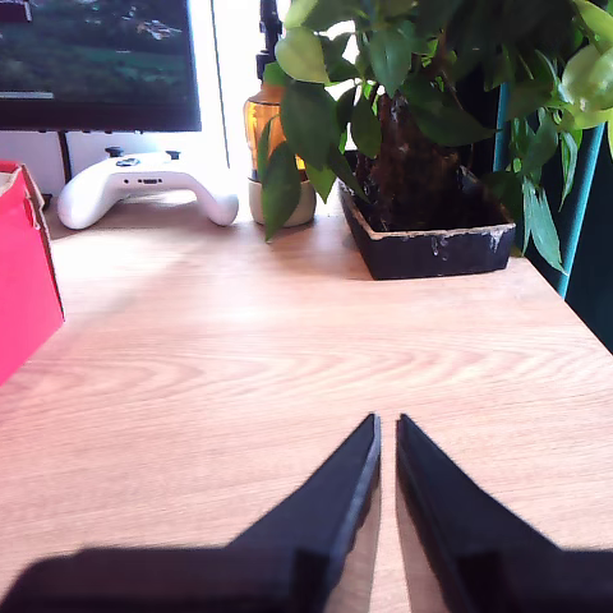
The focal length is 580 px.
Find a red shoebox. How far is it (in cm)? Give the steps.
Pixel: (7, 287)
Edges: (12, 162), (12, 374)
Size in the image = 374 - 162 = 212 px
Actual size ≈ 12.4 cm
Distance from the camera = focal length · actual size / size in the image = 580 · 12.4 / 212 = 33.9 cm
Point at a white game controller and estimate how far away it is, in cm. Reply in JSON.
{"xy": [147, 185], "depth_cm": 53.0}
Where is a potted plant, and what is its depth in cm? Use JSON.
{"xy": [410, 166], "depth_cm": 49.2}
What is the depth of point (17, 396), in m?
0.331
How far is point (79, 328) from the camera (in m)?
0.390
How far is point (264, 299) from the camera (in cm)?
43.0
